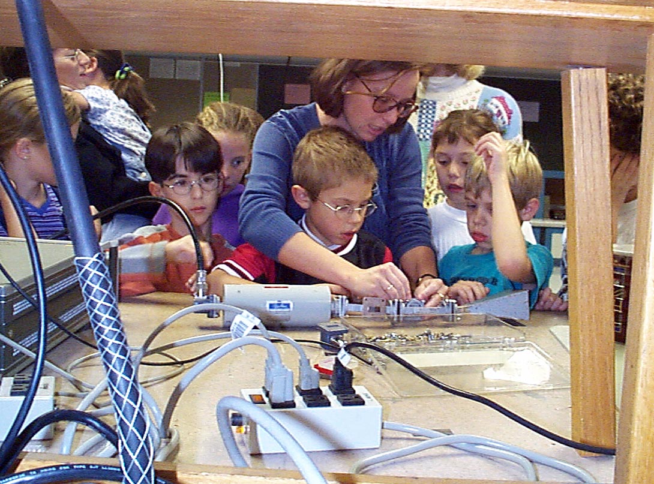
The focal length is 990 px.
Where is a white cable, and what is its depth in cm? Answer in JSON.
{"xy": [419, 448], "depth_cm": 154.2}
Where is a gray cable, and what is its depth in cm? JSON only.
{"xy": [179, 316], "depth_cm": 178.5}
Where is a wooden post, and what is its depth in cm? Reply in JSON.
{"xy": [590, 257], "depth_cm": 153.7}
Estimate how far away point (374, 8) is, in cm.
119.6
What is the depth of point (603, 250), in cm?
153.7
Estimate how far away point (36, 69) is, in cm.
111.9
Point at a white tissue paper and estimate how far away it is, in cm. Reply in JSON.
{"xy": [521, 369], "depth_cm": 199.2}
